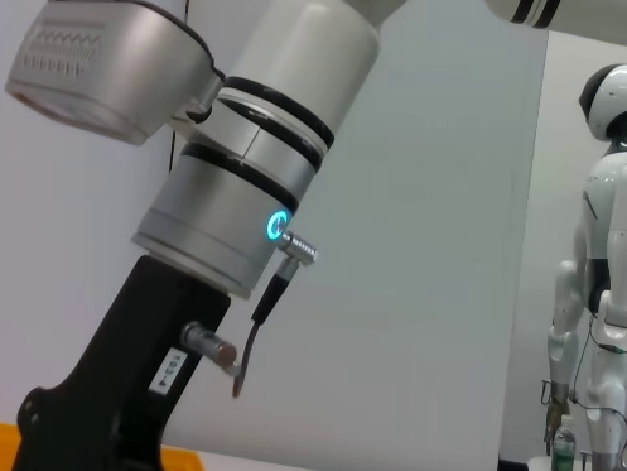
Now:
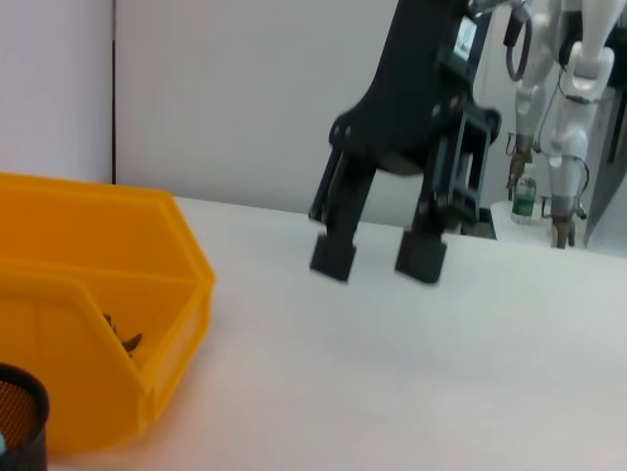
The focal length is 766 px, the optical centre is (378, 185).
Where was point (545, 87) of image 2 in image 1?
[577, 334]
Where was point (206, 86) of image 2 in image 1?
[237, 336]
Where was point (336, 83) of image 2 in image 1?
[364, 335]
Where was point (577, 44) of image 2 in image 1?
[605, 292]
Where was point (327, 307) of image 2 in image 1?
out of view
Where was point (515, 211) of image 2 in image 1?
[554, 469]
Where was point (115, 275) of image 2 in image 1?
out of view
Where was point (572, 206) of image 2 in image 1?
[614, 465]
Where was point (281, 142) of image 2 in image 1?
[308, 394]
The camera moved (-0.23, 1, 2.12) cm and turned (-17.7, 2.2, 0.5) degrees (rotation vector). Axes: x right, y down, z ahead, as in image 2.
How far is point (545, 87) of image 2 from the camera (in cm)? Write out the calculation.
In image 1: (577, 334)
Lens distortion: small
Corrected for the turn = (577, 334) rotated by (17.7, -2.2, -0.5) degrees = (544, 93)
Parallax in y = 93 - 87 = 6 px, too small to triangulate
Depth by eye ~ 230.8 cm
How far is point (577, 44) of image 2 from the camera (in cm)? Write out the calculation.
In image 1: (605, 292)
Lens distortion: small
Corrected for the turn = (605, 292) rotated by (17.7, -2.2, -0.5) degrees = (574, 52)
Parallax in y = 52 - 44 = 8 px, too small to triangulate
Depth by eye ~ 183.3 cm
